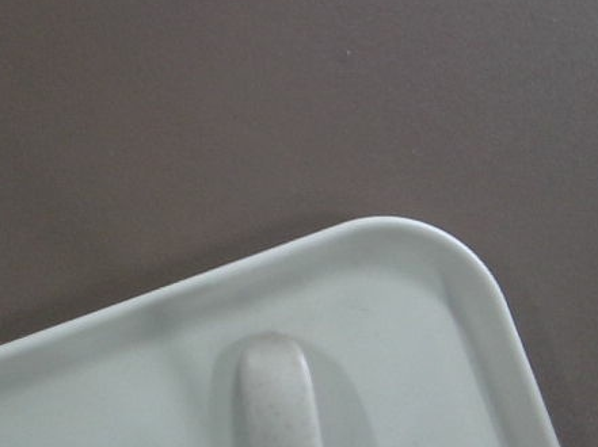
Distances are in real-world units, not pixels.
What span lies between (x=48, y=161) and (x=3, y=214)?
0.018 meters

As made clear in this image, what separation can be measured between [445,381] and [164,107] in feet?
0.353

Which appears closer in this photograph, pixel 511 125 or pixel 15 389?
pixel 15 389

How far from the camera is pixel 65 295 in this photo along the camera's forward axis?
0.528 ft

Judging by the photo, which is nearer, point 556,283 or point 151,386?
point 151,386

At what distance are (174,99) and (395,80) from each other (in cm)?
6.3

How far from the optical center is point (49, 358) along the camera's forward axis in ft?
0.513

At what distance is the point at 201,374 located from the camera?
164mm

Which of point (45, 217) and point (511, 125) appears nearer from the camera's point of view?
point (45, 217)

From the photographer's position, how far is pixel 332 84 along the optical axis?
0.593ft

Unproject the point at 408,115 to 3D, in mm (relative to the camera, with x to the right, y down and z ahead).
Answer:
(31, -31, 184)

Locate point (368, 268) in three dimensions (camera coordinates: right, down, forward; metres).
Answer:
(0.019, 0.012, 0.174)

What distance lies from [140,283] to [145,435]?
0.039 metres

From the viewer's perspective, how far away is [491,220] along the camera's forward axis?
0.185m

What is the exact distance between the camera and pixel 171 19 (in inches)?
6.85

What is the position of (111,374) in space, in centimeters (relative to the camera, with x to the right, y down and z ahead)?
(-4.8, 3.9, 16.0)

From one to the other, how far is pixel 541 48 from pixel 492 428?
11.1 centimetres

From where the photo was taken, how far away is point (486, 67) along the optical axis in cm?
19.0

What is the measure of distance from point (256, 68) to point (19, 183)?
72mm

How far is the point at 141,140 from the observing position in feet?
0.554

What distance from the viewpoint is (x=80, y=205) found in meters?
0.164
